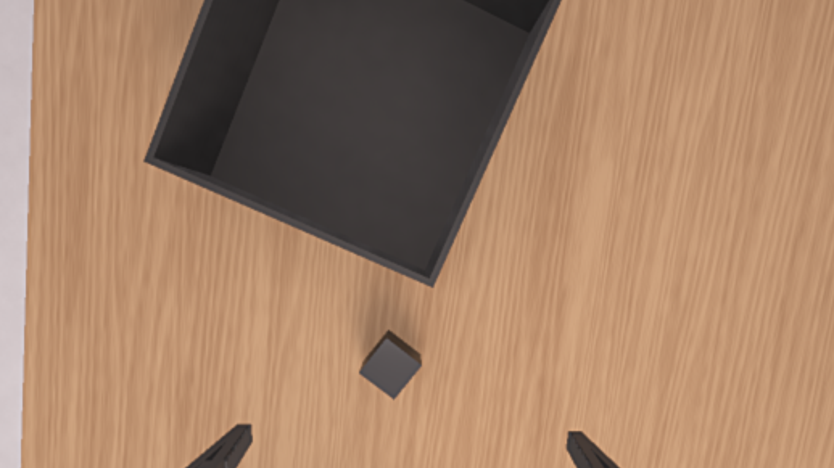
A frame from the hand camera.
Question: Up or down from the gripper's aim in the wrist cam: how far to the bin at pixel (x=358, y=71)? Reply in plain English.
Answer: Target offset 0.134 m up.

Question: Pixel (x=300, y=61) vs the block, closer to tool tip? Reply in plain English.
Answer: My pick is the block.

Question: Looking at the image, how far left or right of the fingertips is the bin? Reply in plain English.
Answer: From here, 0.029 m to the left.

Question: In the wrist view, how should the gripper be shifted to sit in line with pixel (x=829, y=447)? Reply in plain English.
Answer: 0.257 m to the right and 0.083 m down in the tool frame.

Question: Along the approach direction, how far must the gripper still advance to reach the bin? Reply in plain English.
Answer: Close to 0.133 m.

